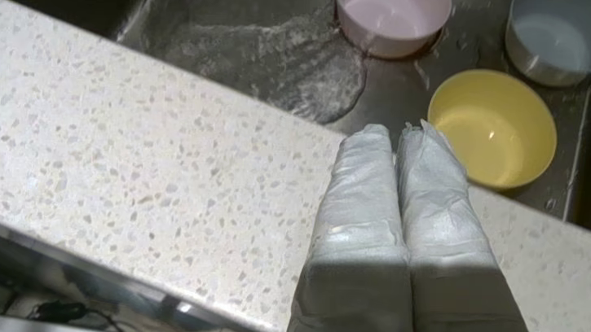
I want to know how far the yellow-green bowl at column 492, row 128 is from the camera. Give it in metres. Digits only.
0.440
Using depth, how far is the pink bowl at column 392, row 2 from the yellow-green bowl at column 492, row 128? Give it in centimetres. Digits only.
16.2
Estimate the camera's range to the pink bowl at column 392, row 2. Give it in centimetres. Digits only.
50.7
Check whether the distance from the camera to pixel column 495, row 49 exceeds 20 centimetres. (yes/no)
Yes.
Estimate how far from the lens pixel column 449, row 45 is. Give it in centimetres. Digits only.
50.0
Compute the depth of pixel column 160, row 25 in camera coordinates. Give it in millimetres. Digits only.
494
